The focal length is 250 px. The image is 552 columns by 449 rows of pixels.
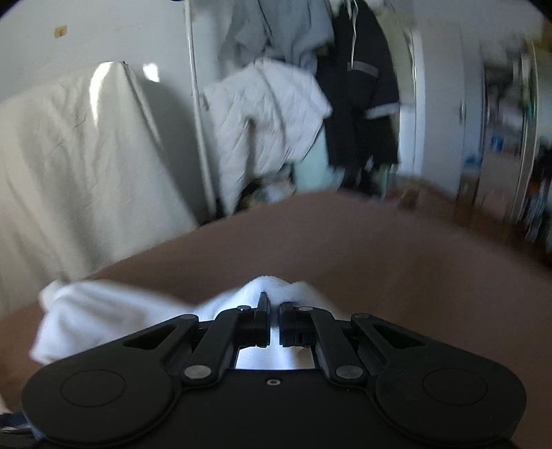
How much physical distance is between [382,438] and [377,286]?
44.1 centimetres

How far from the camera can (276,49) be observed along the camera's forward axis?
962 mm

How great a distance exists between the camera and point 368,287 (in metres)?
0.441

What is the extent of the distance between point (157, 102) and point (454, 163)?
9.509 ft

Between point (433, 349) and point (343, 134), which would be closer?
point (433, 349)

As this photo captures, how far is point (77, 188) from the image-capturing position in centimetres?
57.8

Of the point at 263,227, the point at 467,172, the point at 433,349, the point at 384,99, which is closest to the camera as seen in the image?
the point at 433,349

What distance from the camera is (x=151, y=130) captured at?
693mm

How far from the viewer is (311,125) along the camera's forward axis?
104.0cm

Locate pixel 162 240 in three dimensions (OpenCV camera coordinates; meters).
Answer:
(-0.331, -0.009, 0.754)

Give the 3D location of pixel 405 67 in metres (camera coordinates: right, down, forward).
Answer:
(0.885, -1.149, 1.241)

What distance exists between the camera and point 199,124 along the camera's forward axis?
899 mm

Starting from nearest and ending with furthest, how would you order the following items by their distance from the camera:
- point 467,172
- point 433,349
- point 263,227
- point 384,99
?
point 433,349 < point 263,227 < point 384,99 < point 467,172

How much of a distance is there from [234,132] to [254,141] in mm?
128

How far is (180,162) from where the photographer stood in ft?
3.456

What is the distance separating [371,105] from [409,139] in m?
2.026

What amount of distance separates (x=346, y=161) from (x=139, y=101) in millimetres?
970

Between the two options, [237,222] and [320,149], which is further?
[320,149]

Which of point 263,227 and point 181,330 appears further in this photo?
point 263,227

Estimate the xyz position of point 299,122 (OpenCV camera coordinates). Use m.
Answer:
(0.125, -0.517, 1.031)

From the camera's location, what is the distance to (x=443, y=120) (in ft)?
7.229

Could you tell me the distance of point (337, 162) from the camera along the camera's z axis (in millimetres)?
1169

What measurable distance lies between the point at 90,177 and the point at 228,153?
51.9 cm
